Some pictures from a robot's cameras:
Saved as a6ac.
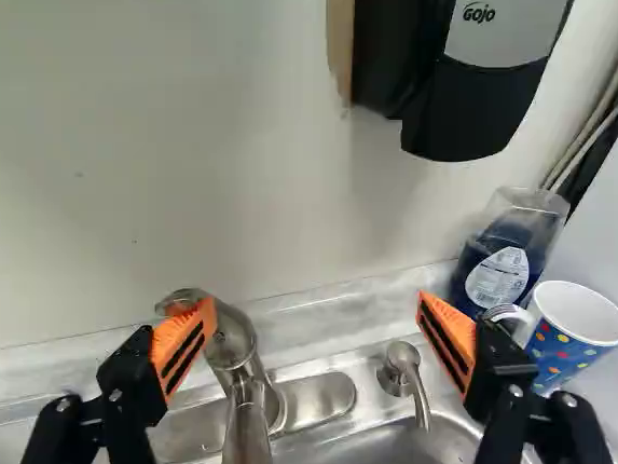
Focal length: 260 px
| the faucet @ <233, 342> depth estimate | 22.1 cm |
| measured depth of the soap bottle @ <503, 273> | 31.4 cm |
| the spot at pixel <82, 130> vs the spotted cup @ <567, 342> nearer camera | the spot at pixel <82, 130> |
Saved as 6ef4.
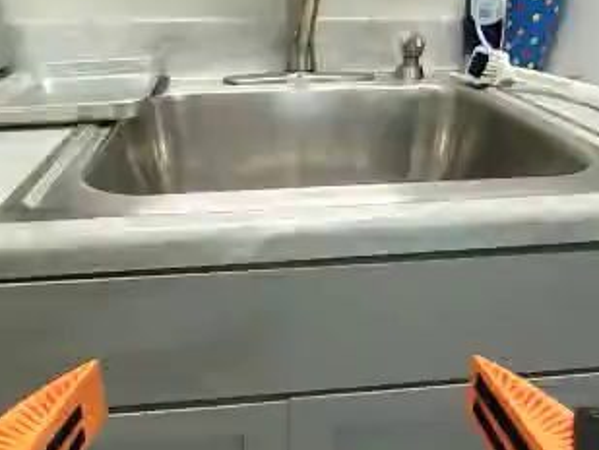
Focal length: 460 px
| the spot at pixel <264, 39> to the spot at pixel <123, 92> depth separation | 13.1 cm |
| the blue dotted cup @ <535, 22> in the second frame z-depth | 75.7 cm |
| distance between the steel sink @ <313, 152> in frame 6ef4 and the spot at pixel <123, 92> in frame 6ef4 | 32.1 cm |
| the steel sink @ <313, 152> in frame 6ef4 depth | 81.8 cm |
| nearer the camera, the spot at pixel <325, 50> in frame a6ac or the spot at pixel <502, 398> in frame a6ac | the spot at pixel <502, 398> in frame a6ac |
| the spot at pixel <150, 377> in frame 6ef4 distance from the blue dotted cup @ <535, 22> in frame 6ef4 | 75.8 cm |
